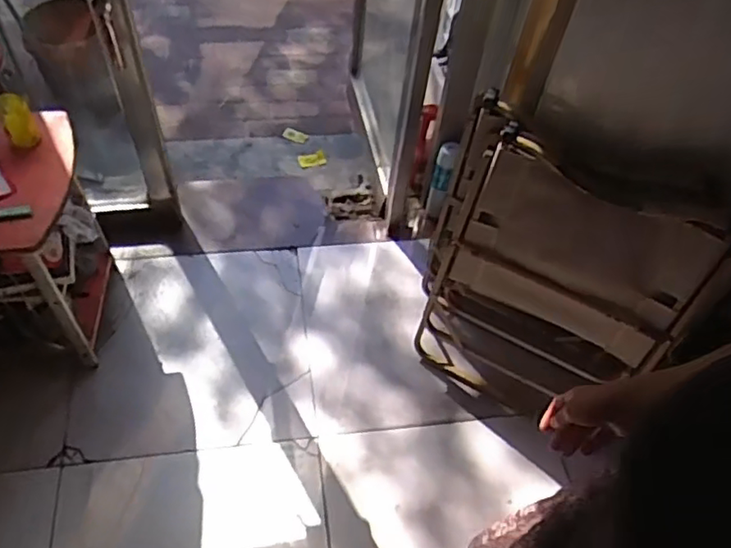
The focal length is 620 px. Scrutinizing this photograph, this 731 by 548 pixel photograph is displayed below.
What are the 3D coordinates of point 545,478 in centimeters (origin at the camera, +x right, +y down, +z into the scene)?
(43.0, 48.8, 146.2)

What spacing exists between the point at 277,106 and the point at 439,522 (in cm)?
164.8

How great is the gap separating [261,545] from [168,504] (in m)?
0.23

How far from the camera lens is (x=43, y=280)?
1.30 metres

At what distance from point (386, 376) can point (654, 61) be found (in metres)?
0.94

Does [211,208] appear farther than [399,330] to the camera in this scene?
Yes

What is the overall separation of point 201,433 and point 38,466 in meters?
0.36

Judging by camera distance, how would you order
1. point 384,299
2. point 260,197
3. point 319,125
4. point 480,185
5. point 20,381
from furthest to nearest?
point 319,125
point 260,197
point 384,299
point 20,381
point 480,185

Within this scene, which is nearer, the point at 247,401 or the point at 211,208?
the point at 247,401

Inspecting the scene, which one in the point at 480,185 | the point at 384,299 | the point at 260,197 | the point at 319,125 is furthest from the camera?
the point at 319,125

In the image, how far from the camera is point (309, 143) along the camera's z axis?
2.22m

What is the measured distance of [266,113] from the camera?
2.36 metres

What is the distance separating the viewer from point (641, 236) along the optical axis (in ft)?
3.90

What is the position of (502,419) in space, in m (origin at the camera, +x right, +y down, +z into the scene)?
(0.347, 0.369, 1.554)

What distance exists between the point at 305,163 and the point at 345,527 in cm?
126.0

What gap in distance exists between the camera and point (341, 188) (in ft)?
6.76

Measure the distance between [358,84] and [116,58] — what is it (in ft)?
3.33

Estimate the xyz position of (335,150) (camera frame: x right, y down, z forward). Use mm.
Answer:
(-105, -437, 2188)

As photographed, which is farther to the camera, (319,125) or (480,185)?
(319,125)

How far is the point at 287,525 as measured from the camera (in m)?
1.36

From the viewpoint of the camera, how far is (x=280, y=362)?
1590 millimetres

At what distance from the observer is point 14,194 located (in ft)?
4.03

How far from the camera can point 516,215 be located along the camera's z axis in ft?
4.21
